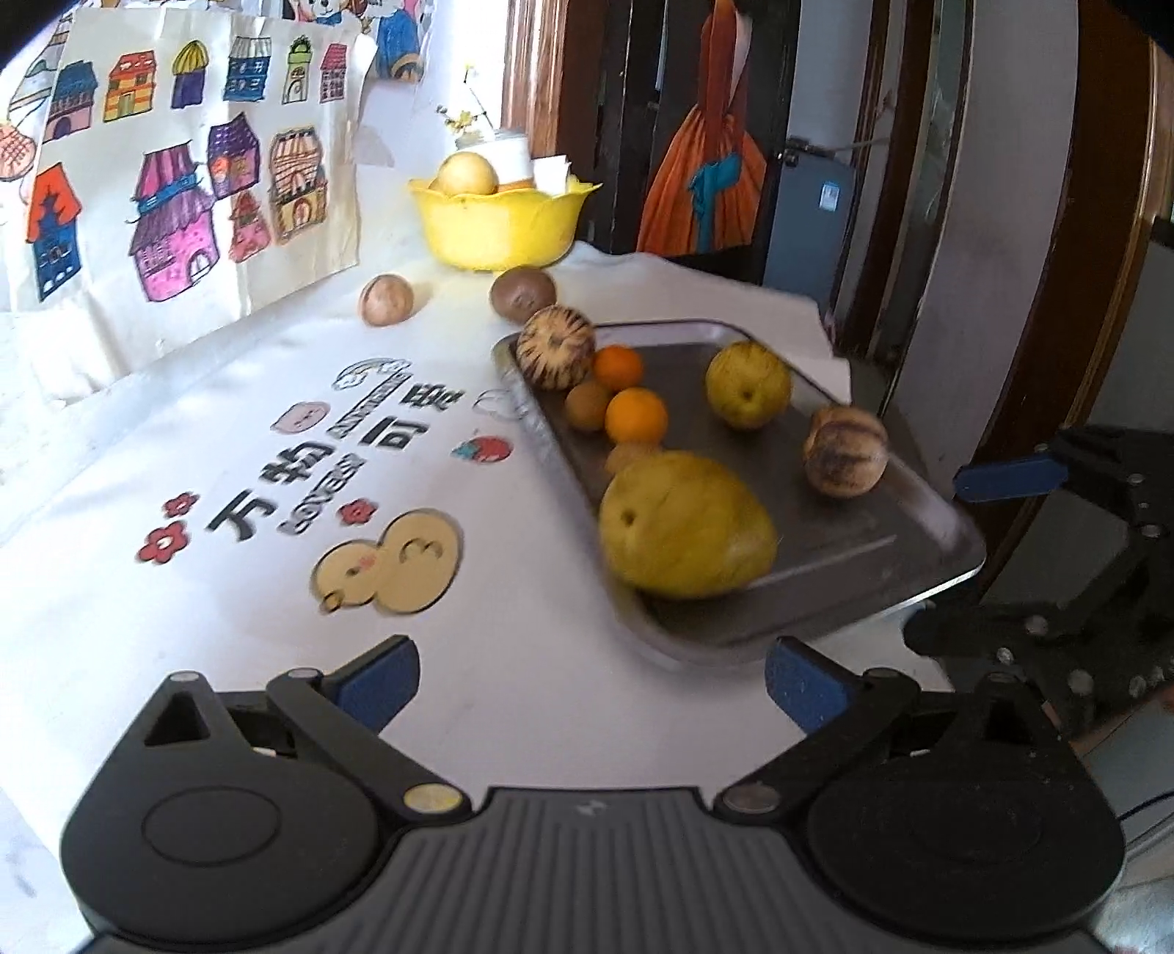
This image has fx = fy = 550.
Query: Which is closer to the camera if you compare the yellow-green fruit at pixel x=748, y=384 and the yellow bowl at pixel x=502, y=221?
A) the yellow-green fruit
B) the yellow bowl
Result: A
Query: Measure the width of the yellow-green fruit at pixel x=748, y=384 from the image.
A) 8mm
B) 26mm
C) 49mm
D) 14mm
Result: C
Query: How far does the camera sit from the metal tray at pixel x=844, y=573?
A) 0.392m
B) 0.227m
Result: B
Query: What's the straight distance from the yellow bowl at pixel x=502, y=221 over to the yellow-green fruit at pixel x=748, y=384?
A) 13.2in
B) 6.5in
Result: A
